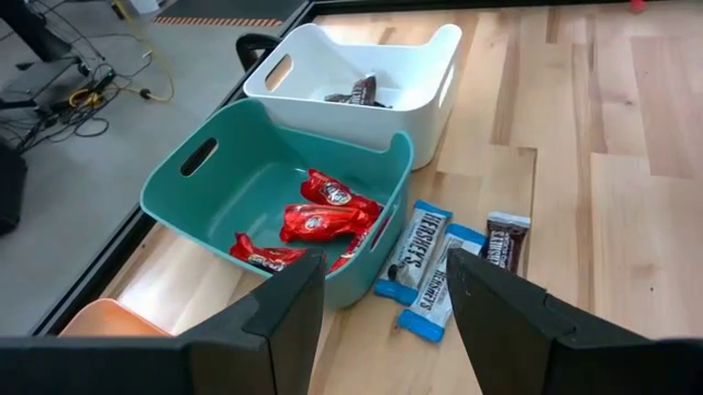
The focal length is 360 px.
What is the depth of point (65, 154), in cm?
209.7
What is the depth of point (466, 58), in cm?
44.5
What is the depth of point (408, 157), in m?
0.262
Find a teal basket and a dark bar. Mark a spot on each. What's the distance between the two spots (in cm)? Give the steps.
Teal basket: pixel (198, 191), depth ≈ 33.5 cm
Dark bar: pixel (508, 238), depth ≈ 27.4 cm
Difference in the image plane ≈ 26.9 cm
Depth difference = 33.5 - 27.4 = 6.1 cm
Straight-line distance = √(difference in the image plane² + depth difference²) = √(26.9² + 6.1²) = 27.6 cm
